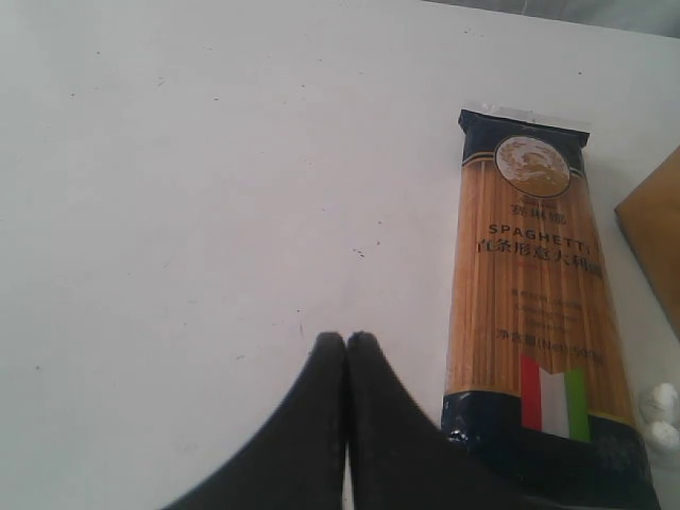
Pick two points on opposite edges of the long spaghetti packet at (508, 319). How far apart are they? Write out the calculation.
Real span ≈ 9.1 cm
Edge pixels: (451, 330), (610, 300)
Apparent span = √((610 - 451)² + (330 - 300)²) = 162 px
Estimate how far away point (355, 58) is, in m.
0.532
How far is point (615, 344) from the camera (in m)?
0.270
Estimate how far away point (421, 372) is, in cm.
27.1
